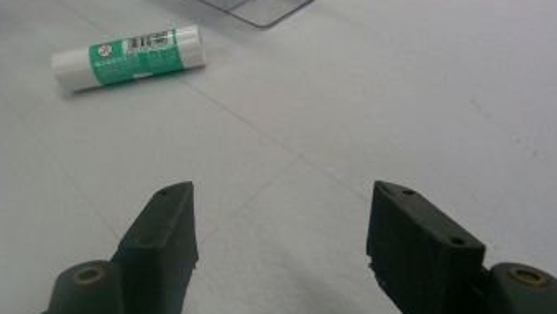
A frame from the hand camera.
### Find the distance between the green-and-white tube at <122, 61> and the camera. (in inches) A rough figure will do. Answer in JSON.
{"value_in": 9}

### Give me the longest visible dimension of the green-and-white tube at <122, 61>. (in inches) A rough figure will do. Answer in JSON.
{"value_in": 4}

